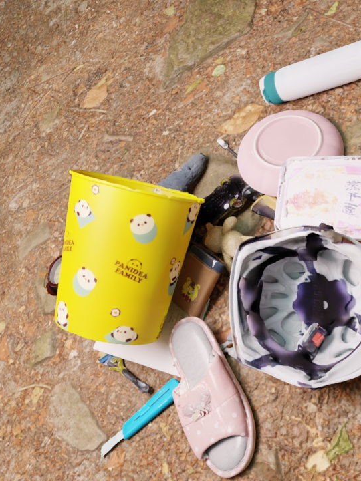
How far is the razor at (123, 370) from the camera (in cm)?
112.2
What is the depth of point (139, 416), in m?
1.059
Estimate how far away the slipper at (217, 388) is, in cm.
98.6
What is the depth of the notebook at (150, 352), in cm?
113.5
